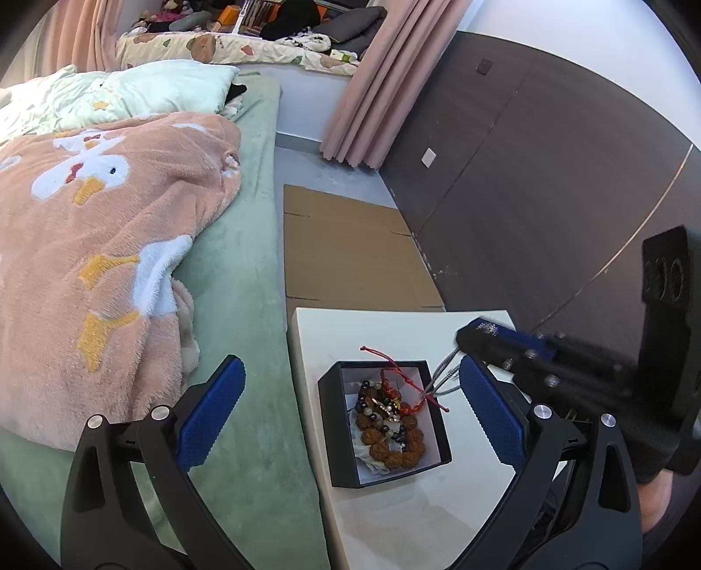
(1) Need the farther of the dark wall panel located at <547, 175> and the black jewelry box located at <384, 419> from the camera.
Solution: The dark wall panel.
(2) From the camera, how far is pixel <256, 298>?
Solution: Around 317 millimetres.
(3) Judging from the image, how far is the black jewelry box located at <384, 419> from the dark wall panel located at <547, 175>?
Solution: Around 958 millimetres.
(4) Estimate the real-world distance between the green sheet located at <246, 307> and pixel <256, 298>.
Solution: Around 19 millimetres.
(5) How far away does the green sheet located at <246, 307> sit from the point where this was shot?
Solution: Around 302 millimetres.
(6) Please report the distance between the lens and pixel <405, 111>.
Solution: Around 1383 millimetres.
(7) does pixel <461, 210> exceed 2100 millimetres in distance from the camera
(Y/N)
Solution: N.
